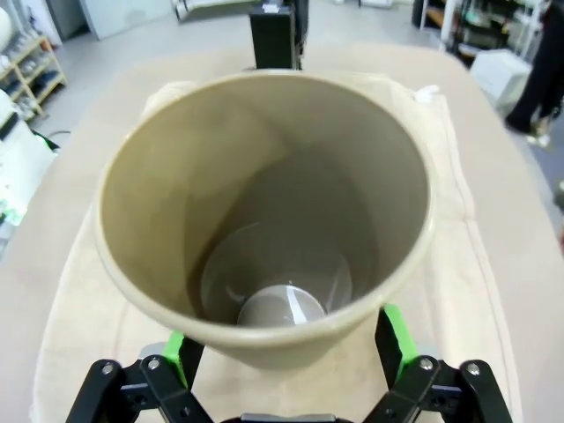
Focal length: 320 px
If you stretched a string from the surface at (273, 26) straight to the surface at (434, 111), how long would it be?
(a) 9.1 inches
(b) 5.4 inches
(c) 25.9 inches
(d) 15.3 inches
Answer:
(a) 9.1 inches
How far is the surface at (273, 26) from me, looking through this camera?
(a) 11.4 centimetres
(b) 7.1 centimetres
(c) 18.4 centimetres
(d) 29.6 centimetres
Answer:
(c) 18.4 centimetres
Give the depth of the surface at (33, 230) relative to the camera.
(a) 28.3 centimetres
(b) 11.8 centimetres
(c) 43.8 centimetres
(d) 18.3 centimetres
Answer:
(a) 28.3 centimetres
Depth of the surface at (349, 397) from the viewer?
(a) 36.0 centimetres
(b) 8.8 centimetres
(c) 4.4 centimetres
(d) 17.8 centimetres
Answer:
(d) 17.8 centimetres
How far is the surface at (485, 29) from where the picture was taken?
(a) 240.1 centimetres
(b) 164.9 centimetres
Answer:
(b) 164.9 centimetres
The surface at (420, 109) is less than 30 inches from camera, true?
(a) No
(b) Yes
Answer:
(b) Yes
